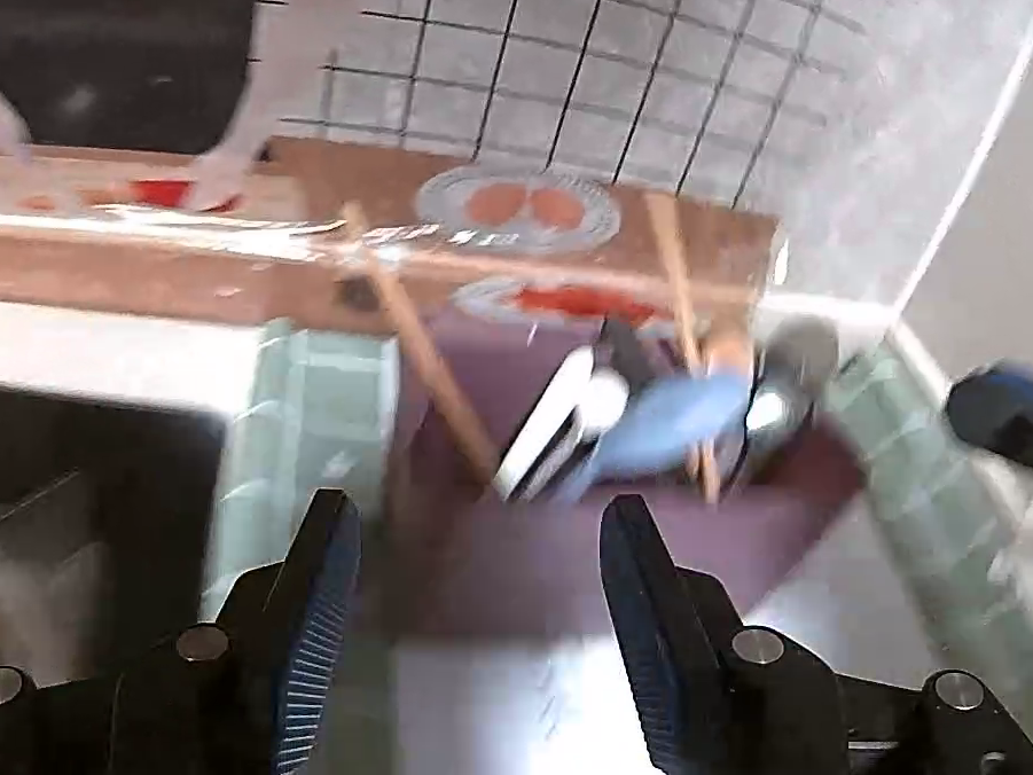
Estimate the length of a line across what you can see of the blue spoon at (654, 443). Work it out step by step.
True size ≈ 2.9 cm
Opposite edges: (630, 404), (669, 468)
Apparent size = √((669 − 630)² + (468 − 404)²) = 75 px
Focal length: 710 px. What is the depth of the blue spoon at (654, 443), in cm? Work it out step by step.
Depth = focal length × true size / apparent size = 710 × 2.9 / 75 = 27.5 cm
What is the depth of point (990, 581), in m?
0.332
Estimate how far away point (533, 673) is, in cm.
27.6
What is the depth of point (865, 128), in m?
0.380
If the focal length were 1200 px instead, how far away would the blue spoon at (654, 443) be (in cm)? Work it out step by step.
Depth = focal length × true size / apparent size = 1200 × 2.9 / 75 = 46.4 cm
